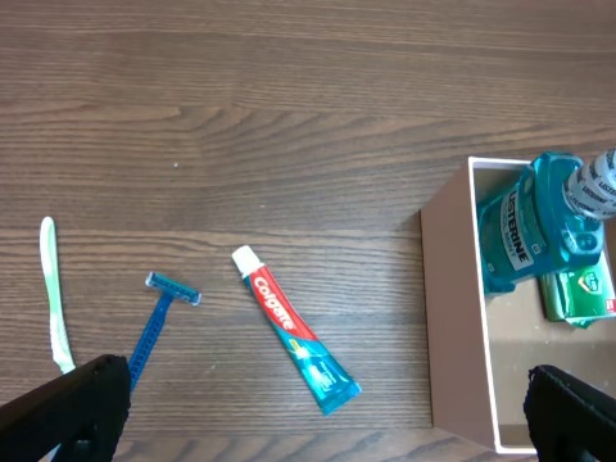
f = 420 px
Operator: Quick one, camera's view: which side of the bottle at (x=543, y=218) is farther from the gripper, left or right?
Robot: right
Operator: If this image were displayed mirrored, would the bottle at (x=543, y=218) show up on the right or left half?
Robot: left
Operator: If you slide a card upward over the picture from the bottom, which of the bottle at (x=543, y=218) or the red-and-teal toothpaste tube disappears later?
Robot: the bottle
